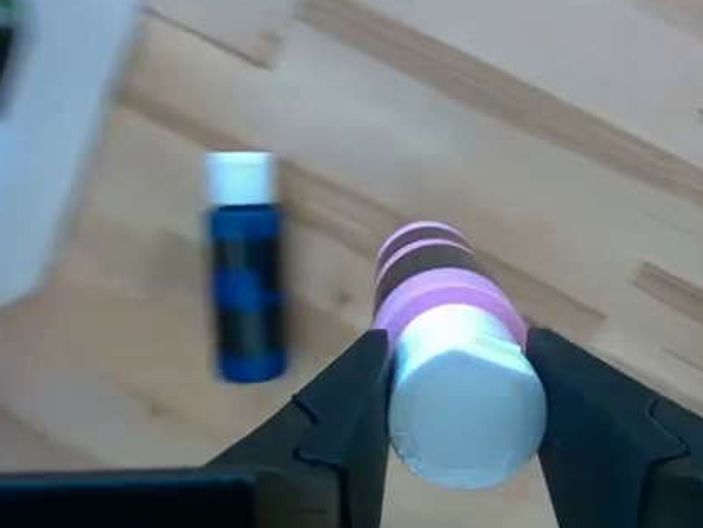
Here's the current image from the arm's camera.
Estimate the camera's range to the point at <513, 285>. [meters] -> Around 0.238 m.
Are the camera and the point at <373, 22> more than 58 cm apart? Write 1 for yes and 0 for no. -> 0
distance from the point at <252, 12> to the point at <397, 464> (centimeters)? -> Around 22.0 cm.
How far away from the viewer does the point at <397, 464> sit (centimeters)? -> Around 26.8 cm.
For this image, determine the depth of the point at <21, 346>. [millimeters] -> Around 312 mm.
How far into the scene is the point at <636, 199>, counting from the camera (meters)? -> Around 0.218 m.
